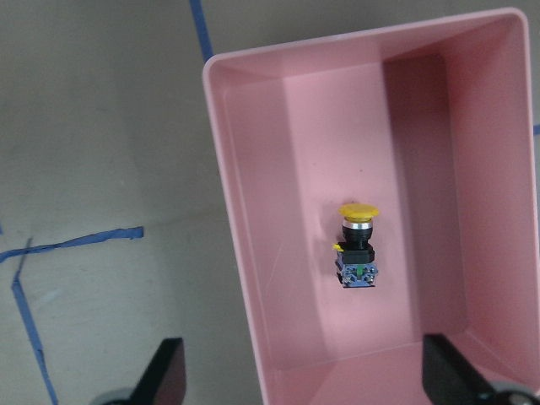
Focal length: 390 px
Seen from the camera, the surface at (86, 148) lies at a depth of 372 mm.
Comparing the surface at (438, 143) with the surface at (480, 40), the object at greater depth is the surface at (438, 143).
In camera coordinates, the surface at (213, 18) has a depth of 361 mm.
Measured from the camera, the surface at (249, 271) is 344 mm away.
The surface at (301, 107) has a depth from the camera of 376 mm.
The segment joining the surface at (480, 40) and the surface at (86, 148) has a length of 363 mm.
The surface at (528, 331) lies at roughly 340 mm from the camera.
